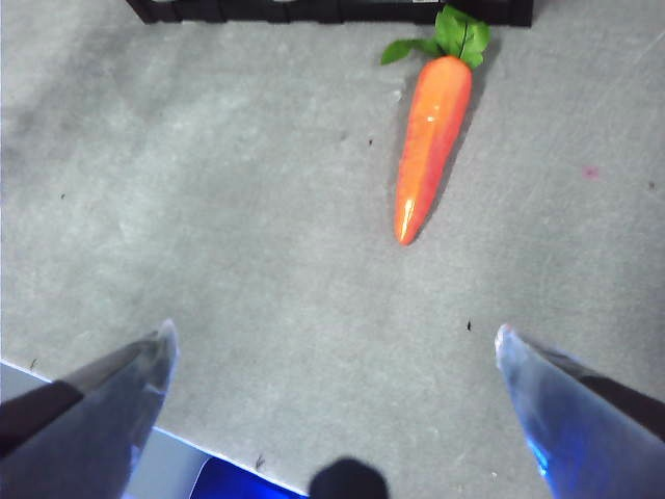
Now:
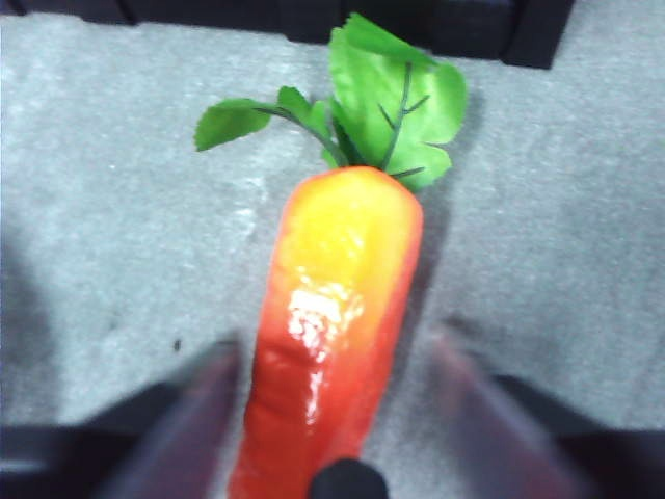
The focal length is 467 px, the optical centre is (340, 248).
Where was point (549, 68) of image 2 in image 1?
[530, 26]
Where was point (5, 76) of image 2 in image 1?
[283, 48]
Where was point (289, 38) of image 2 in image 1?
[414, 23]
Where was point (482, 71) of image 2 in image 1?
[501, 29]
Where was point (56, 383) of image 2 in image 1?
[323, 158]
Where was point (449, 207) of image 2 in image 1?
[484, 82]
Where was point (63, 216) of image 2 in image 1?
[318, 101]
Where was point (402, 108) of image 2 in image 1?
[464, 40]
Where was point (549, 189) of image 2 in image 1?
[527, 72]
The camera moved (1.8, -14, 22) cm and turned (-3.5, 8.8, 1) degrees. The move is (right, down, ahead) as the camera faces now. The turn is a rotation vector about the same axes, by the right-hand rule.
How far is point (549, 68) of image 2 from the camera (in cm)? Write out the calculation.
Match in image 1: (530, 26)
Lens distortion: small
With the camera's turn undone = (530, 26) rotated by (3.5, -8.8, -1) degrees = (451, -1)
Disparity in x = 451 - 549 = -98 px
Pixels from centre = 451 - 340 = 111 px
Depth = (focal length * move right - pixels from centre * move ahead) / disparity = (467 * 1.8 - 111 * 22) / (-98) = (840.6 - 2442) / (-98) = -1601.4 / (-98) = 16.3 cm
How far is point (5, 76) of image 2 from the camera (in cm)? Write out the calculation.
Match in image 1: (283, 48)
Lens distortion: small
With the camera's turn undone = (283, 48) rotated by (3.5, -8.8, -1) degrees = (201, 8)
Disparity in x = 201 - 5 = 196 px
Pixels from centre = 201 - 340 = -139 px
Depth = (focal length * move right - pixels from centre * move ahead) / disparity = (467 * 1.8 - (-139) * 22) / 196 = (840.6 - (-3058)) / 196 = 3898.6 / 196 = 19.9 cm
